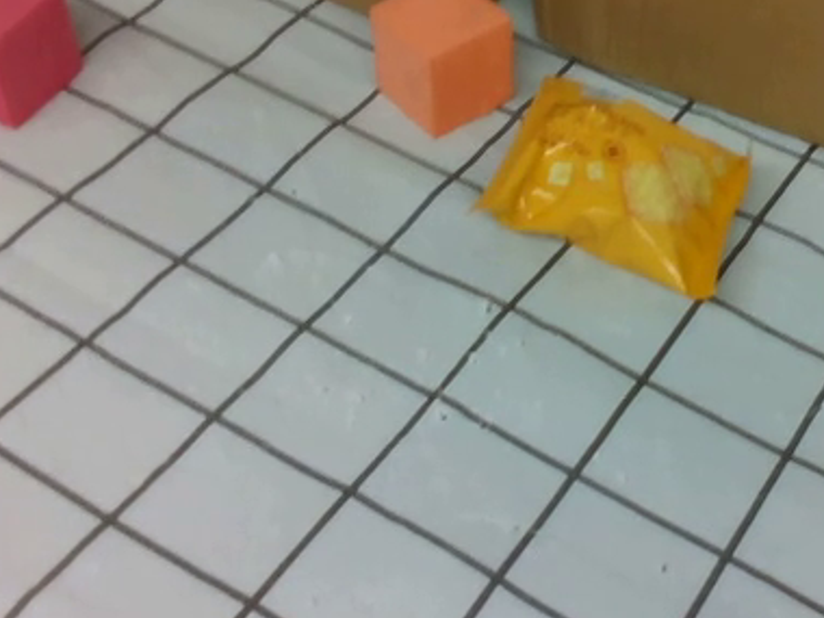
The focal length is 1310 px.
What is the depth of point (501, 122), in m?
0.454
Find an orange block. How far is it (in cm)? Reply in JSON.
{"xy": [445, 37], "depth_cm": 42.6}
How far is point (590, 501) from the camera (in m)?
0.358
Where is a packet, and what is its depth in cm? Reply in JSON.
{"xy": [599, 172], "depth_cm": 40.2}
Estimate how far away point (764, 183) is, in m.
0.444
